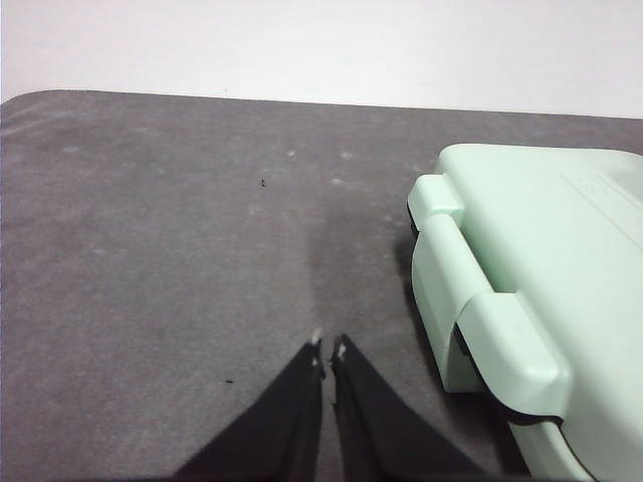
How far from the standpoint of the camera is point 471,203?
0.889ft

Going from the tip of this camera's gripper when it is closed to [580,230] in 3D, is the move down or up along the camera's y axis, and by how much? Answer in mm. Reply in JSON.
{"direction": "up", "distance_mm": 35}

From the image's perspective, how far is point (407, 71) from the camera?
2.212 feet

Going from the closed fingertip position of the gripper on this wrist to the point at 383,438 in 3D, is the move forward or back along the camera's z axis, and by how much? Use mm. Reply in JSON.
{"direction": "back", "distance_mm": 49}

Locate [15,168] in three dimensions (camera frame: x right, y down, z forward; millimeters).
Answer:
(-303, -71, 442)

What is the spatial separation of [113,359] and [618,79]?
30.79 inches

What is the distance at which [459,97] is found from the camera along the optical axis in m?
0.70

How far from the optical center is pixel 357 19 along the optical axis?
62.8 centimetres

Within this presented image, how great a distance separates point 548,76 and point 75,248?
0.67 metres

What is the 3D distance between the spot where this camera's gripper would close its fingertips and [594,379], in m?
0.10

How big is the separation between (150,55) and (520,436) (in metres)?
0.65

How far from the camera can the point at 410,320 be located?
303 mm

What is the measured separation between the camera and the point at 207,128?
56.7 centimetres

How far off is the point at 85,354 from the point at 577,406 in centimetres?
24.6

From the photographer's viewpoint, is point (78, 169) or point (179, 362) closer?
point (179, 362)

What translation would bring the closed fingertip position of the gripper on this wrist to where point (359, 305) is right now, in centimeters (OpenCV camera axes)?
(2.0, 1.4, 18.8)

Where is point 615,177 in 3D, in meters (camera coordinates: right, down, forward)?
(0.188, -0.042, 0.302)

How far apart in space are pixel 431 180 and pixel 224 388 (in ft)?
0.60

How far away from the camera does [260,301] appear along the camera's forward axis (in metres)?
0.31

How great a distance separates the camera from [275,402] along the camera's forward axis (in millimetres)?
86

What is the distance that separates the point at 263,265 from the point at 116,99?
43.8cm

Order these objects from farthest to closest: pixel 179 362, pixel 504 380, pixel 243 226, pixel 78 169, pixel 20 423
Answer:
1. pixel 78 169
2. pixel 243 226
3. pixel 179 362
4. pixel 20 423
5. pixel 504 380

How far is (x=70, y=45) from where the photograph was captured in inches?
24.42

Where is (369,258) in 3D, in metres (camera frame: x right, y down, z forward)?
(0.032, 0.014, 0.359)

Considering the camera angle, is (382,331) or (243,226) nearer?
(382,331)

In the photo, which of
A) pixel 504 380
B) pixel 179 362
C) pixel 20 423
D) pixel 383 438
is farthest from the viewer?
pixel 179 362

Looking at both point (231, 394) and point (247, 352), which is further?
point (247, 352)
